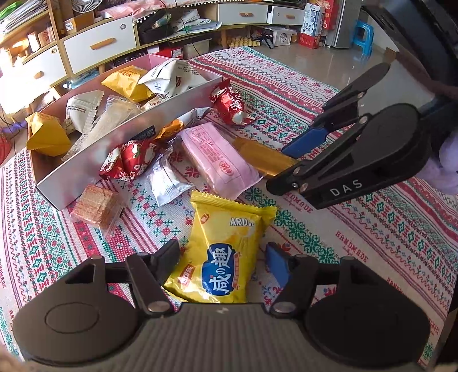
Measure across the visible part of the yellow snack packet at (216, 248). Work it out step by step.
Real span ≈ 4.5 cm
Edge pixels: (189, 240), (255, 260)
Apparent span = sqrt((255 - 189)^2 + (260 - 240)^2) = 69 px
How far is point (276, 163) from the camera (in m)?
0.197
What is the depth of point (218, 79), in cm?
23.8
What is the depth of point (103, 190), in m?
0.174
